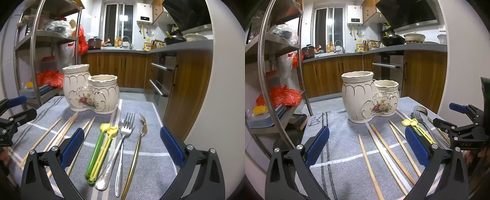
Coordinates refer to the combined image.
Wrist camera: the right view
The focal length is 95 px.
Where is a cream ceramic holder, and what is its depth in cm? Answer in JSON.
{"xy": [367, 98], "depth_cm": 23.0}
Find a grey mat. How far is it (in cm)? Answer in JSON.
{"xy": [340, 167], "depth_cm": 13.9}
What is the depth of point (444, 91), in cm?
31.5
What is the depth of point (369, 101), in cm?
23.3
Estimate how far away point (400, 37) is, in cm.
95.3
